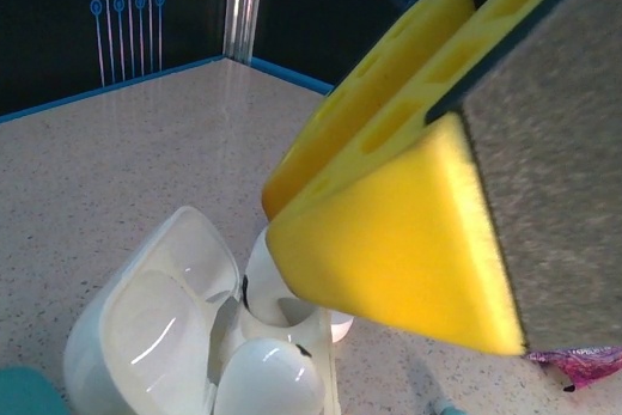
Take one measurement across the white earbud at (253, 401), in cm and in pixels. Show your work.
True size ≈ 1.4 cm
Endpoints: (216, 394), (318, 414)
Size in pixels = √((318 - 216)² + (414 - 394)²) = 104 px
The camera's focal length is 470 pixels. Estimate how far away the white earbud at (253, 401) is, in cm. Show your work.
Distance from the camera = focal length × true size / size in pixels = 470 × 1.4 / 104 = 6.3 cm
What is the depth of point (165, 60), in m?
0.702
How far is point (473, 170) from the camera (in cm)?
5.3
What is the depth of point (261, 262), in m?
0.089
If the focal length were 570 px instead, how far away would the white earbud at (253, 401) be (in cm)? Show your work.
Distance from the camera = focal length × true size / size in pixels = 570 × 1.4 / 104 = 7.7 cm
